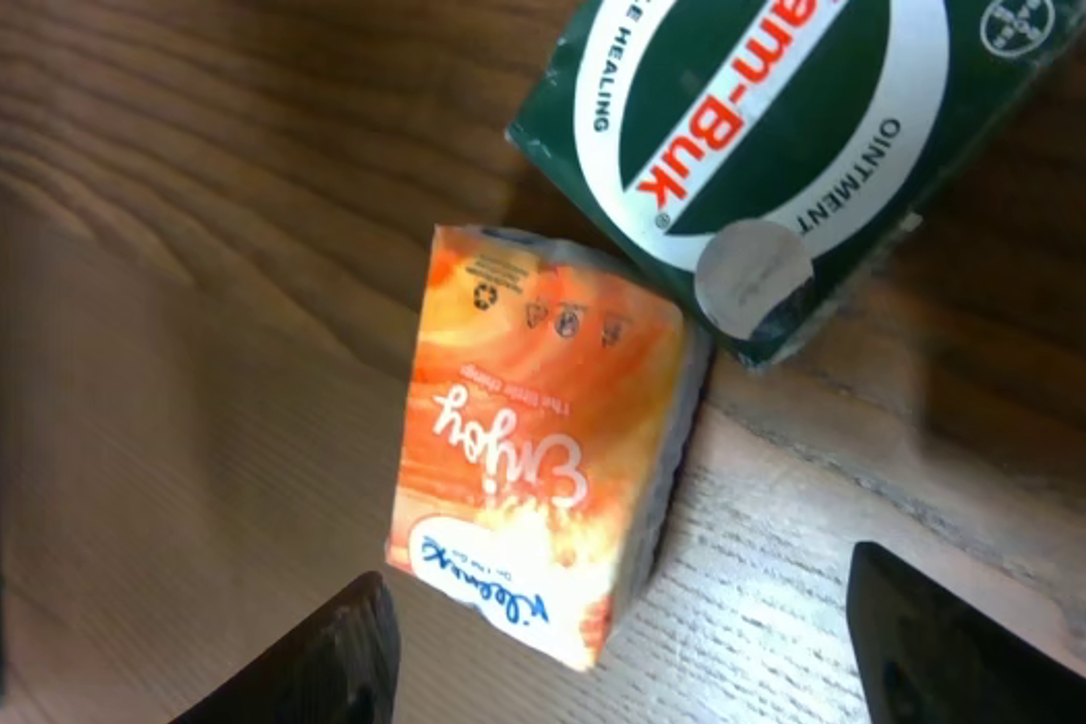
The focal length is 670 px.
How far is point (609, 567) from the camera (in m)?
0.11
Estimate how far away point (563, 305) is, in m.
0.11
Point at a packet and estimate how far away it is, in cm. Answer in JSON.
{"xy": [561, 358], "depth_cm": 10.8}
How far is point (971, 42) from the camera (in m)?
0.08
